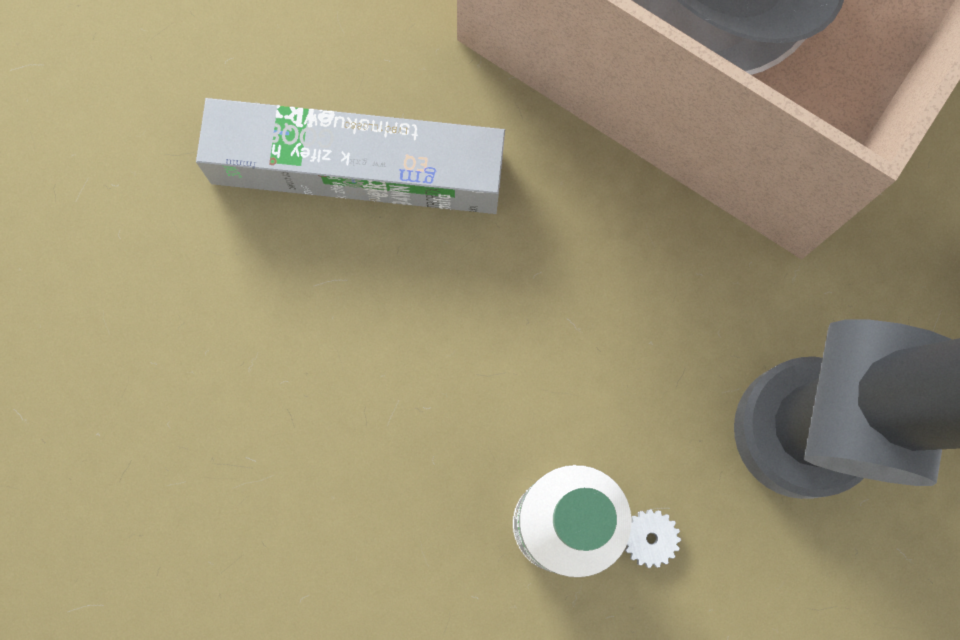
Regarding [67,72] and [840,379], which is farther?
[67,72]

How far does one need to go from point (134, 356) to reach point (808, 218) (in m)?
0.41

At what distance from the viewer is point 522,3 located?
2.244ft

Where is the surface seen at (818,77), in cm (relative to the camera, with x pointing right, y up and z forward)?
(21.7, 15.6, 79.0)

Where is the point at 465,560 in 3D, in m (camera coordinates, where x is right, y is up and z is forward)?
(-0.009, -0.144, 0.735)

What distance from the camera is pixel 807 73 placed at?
0.79 metres

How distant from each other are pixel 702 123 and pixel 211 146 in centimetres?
28.7

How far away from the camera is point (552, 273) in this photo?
0.77 metres

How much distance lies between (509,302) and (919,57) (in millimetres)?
307

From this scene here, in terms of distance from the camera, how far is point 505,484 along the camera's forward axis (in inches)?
29.28

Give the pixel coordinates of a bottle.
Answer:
(573, 522)

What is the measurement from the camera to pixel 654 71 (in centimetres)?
65.9

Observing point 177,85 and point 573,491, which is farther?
point 177,85

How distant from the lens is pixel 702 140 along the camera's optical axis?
702mm

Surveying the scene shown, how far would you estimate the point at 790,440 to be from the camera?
0.69 metres

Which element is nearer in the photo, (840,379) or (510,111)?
(840,379)

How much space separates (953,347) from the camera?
20.53 inches

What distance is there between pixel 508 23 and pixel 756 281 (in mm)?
221
